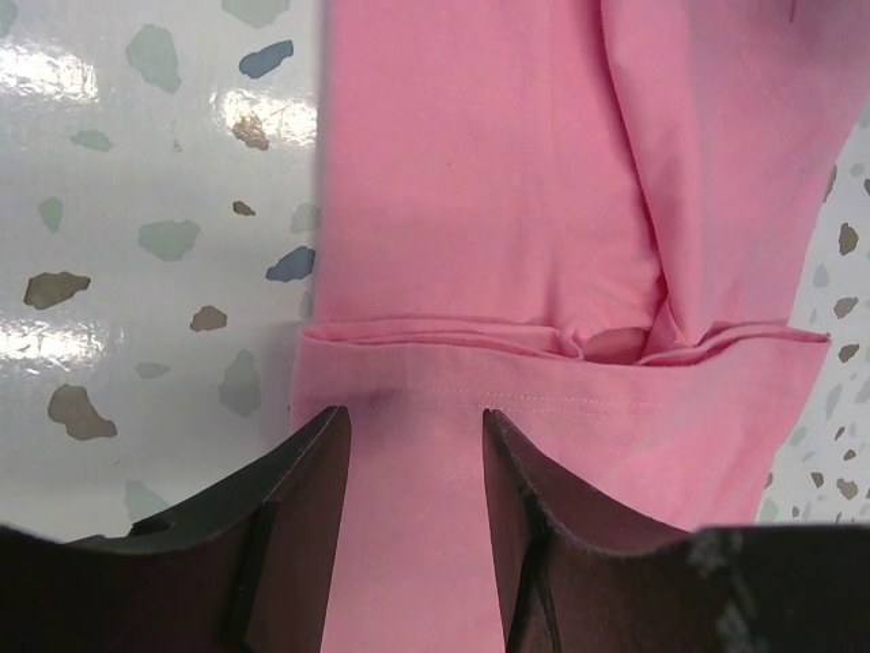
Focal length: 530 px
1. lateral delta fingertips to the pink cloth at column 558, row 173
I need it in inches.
right by 2.0 inches
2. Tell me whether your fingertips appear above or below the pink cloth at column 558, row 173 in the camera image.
below
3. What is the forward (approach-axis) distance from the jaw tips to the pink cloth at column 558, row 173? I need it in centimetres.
8.8 centimetres
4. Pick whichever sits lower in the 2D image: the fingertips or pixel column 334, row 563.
pixel column 334, row 563
